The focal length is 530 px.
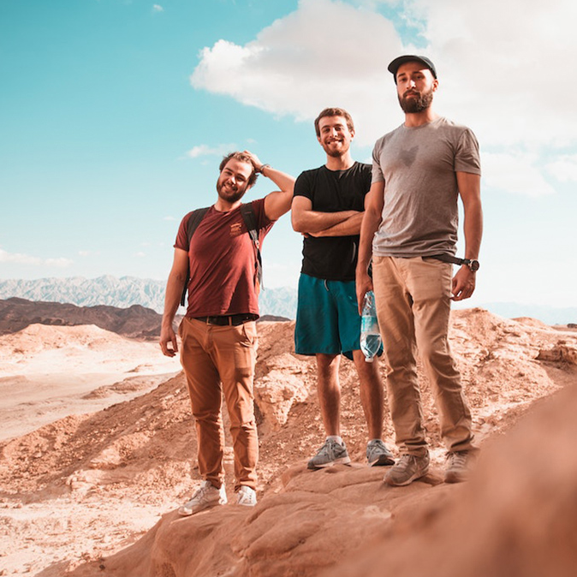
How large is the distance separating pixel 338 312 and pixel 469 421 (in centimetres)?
108

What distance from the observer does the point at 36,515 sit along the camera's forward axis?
549 cm

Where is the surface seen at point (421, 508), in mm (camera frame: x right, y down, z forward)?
(377, 624, 1508)

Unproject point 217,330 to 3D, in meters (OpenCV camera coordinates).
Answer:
(-0.48, 0.29, 3.62)

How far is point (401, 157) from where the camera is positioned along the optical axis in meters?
2.92

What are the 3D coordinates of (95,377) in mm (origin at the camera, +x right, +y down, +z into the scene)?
(-6090, 2822, 16760)

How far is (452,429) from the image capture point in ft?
8.84

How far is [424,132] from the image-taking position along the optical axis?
9.54 feet

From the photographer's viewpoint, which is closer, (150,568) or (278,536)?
(278,536)

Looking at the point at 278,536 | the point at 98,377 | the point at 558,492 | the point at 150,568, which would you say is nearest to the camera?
the point at 558,492

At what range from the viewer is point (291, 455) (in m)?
5.90

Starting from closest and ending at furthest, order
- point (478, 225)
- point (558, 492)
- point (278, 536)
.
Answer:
point (558, 492)
point (278, 536)
point (478, 225)

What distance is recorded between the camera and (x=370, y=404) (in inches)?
130

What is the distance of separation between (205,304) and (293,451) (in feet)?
9.64

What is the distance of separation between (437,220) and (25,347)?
23.9 metres

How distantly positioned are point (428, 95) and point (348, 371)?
15.2ft

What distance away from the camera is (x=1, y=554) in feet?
14.7

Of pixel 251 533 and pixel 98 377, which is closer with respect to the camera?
pixel 251 533

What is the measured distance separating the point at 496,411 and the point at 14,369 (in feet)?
62.3

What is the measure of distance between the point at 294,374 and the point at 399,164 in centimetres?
452

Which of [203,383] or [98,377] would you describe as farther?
[98,377]

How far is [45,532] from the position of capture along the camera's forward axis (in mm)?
4974

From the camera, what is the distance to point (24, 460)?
7.37 meters
